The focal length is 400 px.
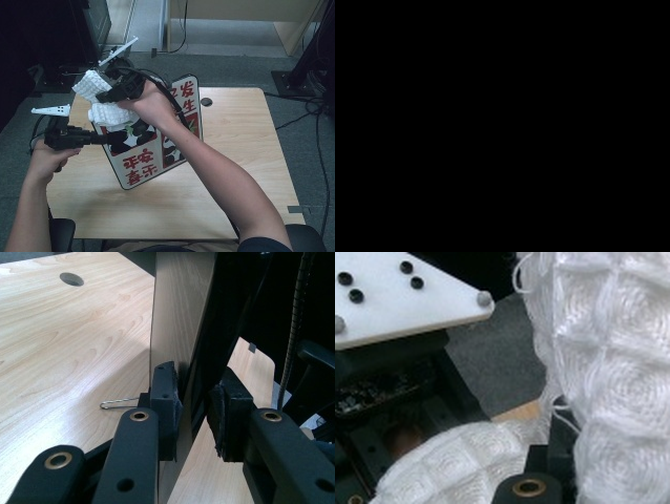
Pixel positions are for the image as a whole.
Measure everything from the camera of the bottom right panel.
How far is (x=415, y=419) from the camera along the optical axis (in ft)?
0.652

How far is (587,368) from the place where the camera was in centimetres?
7.3

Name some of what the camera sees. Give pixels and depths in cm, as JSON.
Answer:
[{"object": "cloth", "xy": [635, 368], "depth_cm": 6.8}]

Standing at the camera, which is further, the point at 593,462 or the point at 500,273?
the point at 500,273

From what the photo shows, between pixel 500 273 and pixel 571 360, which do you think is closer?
pixel 571 360

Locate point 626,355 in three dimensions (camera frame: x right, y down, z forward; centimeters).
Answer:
(2.2, -0.4, 6.8)

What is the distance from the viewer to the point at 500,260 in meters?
1.305

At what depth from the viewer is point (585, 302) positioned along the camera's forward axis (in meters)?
0.073

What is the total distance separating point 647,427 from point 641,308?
2.1cm

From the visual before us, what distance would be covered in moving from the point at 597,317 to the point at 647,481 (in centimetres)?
3.0

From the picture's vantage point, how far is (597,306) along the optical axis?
7.1cm

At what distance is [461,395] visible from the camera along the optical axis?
0.662 feet

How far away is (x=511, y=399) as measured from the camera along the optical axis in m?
1.206

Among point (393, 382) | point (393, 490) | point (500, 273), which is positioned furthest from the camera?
point (500, 273)

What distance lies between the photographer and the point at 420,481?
11.1 centimetres

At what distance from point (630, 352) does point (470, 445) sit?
0.208 feet

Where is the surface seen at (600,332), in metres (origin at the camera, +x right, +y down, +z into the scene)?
(0.018, -0.008, 0.070)
